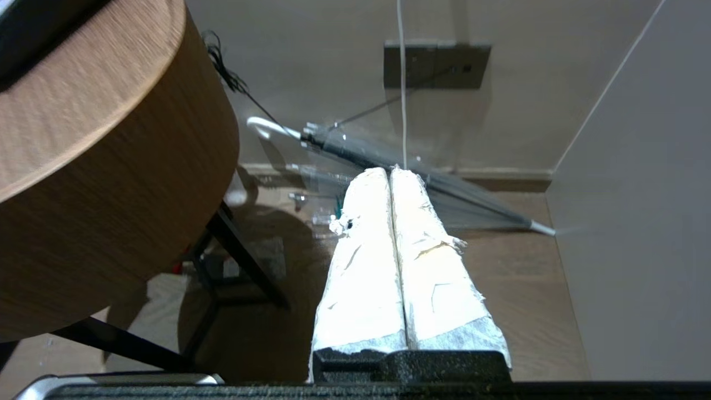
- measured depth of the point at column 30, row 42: 310 millimeters
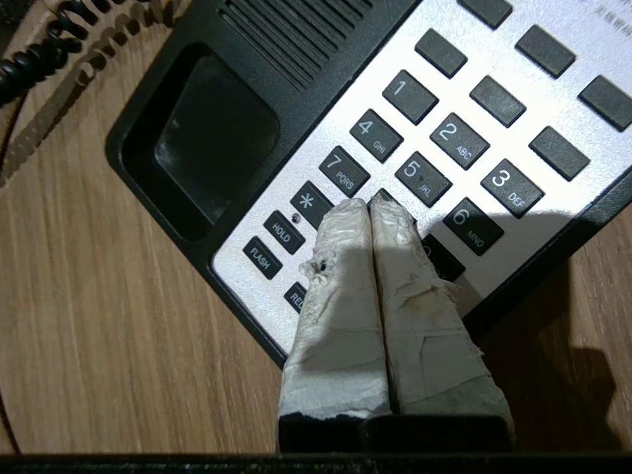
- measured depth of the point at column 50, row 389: 228 millimeters
